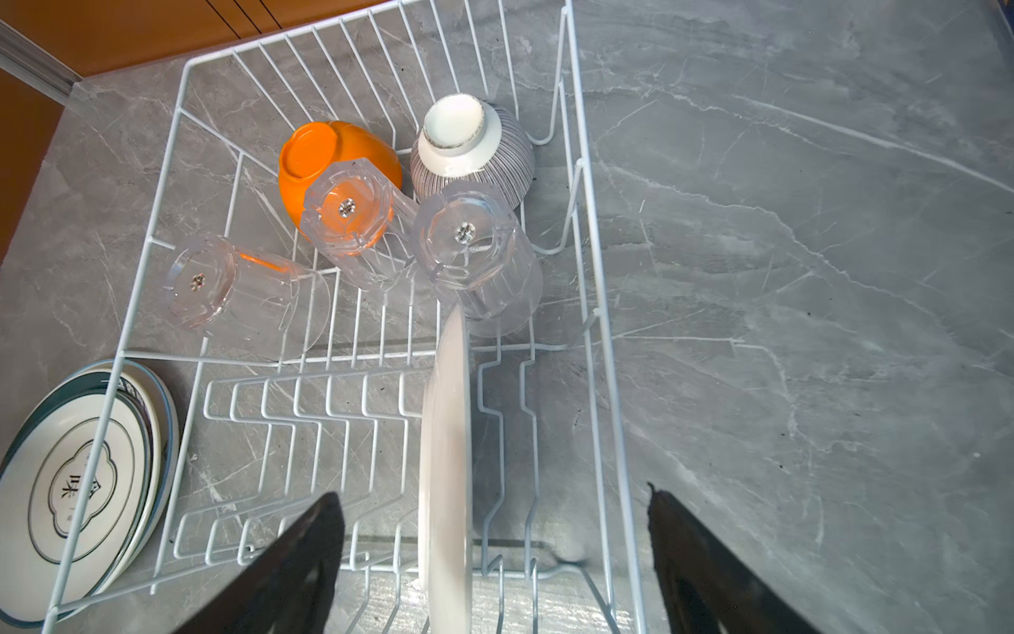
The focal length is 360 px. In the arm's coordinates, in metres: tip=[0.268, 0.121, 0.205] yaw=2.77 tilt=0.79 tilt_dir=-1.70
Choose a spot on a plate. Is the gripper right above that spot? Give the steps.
Plate: at (445, 447)
Where the gripper would land: (550, 451)
Error right in the picture ≈ -0.026 m
Error up in the picture ≈ 0.012 m
Picture right, in the arm's axes = (cos(yaw), sin(yaw)) = (cos(2.77), sin(2.77)) = (-0.932, 0.363)
Picture up, in the arm's axes = (-sin(yaw), cos(yaw)) = (-0.363, -0.932)
Move = error right * picture right + error up * picture up = -0.026 * (-0.932, 0.363) + 0.012 * (-0.363, -0.932) = (0.020, -0.021) m
Goal = tip + move = (0.268, 0.121) + (0.020, -0.021) = (0.288, 0.100) m
Distance to move = sqrt(0.020^2 + (-0.021)^2) = 0.029 m
Lined up (within 0.02 m)? 0.029 >= 0.02, so no
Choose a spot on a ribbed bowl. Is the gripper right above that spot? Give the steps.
Ribbed bowl: at (508, 170)
Where the gripper would land: (550, 451)
Error right in the picture ≈ -0.017 m
Error up in the picture ≈ 0.201 m
Picture right, in the arm's axes = (cos(yaw), sin(yaw)) = (cos(2.77), sin(2.77)) = (-0.932, 0.363)
Picture up, in the arm's axes = (-sin(yaw), cos(yaw)) = (-0.363, -0.932)
Move = error right * picture right + error up * picture up = -0.017 * (-0.932, 0.363) + 0.201 * (-0.363, -0.932) = (-0.057, -0.194) m
Goal = tip + move = (0.268, 0.121) + (-0.057, -0.194) = (0.211, -0.073) m
Distance to move = sqrt((-0.057)^2 + (-0.194)^2) = 0.202 m
Lined up (within 0.02 m)? 0.202 >= 0.02, so no
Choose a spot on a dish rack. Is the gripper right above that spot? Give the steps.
Dish rack: at (322, 410)
Where the gripper would land: (550, 451)
Error right in the picture ≈ -0.206 m
Error up in the picture ≈ 0.032 m
Picture right, in the arm's axes = (cos(yaw), sin(yaw)) = (cos(2.77), sin(2.77)) = (-0.932, 0.363)
Picture up, in the arm's axes = (-sin(yaw), cos(yaw)) = (-0.363, -0.932)
Move = error right * picture right + error up * picture up = -0.206 * (-0.932, 0.363) + 0.032 * (-0.363, -0.932) = (0.180, -0.105) m
Goal = tip + move = (0.268, 0.121) + (0.180, -0.105) = (0.448, 0.016) m
Distance to move = sqrt(0.180^2 + (-0.105)^2) = 0.208 m
Lined up (within 0.02 m)? 0.208 >= 0.02, so no
